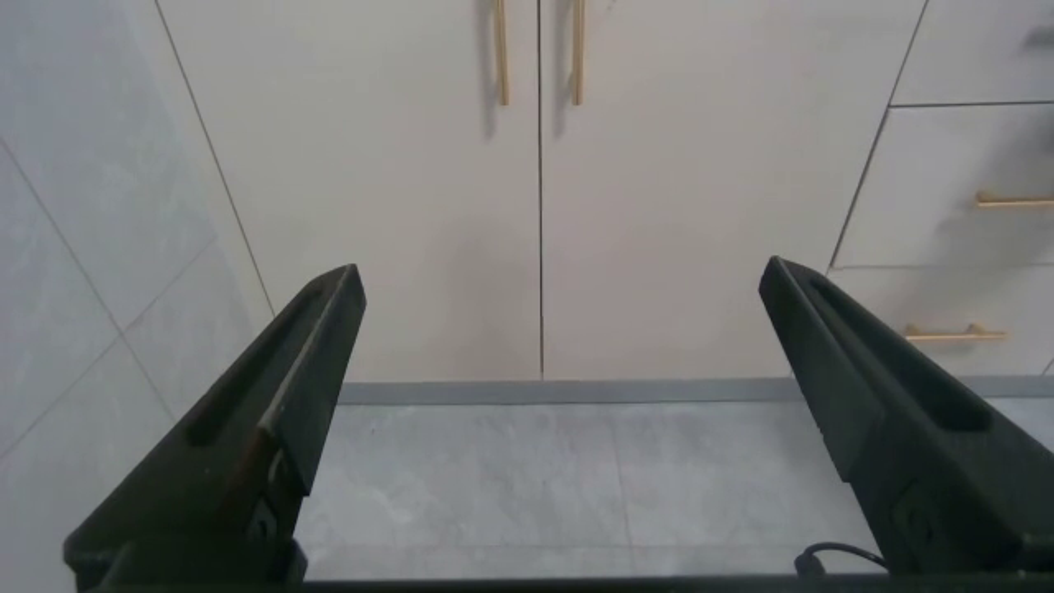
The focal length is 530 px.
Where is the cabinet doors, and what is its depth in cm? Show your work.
Location: (661, 182)
Opposite edges: (542, 189), (855, 189)
Apparent size = 855 - 542 = 313 px
Physical size ≈ 37.8 cm
Depth = focal length * physical size / apparent size = 530 * 37.8 / 313 = 64.0 cm
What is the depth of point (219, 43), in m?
0.543
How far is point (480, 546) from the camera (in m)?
0.756
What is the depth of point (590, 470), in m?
0.841
